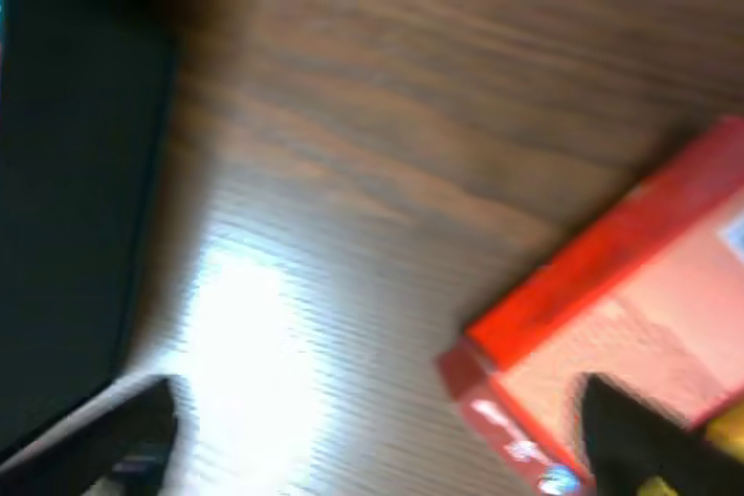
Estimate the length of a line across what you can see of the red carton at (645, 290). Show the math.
Physical size ≈ 7.4 cm
Endpoints: (593, 225), (730, 397)
Apparent size = √((730 - 593)² + (397 - 225)²) = 220 px
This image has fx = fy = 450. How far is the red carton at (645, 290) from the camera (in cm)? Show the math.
Distance from the camera = focal length × physical size / apparent size = 450 × 7.4 / 220 = 15.1 cm
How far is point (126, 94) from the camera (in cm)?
17.7
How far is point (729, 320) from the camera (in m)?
0.146
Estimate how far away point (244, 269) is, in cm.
21.3
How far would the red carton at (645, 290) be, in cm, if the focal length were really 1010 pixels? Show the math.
Distance from the camera = focal length × physical size / apparent size = 1010 × 7.4 / 220 = 34.0 cm
